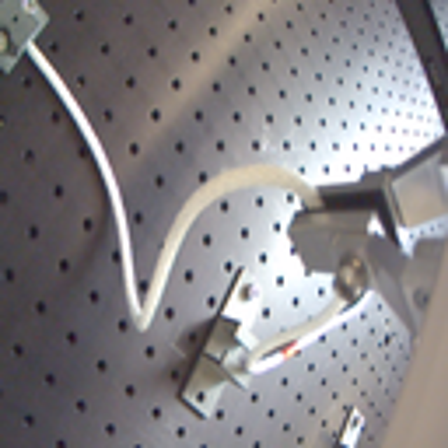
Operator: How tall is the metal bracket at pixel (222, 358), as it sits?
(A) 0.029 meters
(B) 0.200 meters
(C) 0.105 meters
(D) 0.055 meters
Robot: A
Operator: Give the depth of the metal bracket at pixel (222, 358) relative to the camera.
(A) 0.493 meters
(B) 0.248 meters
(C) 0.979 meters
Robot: B
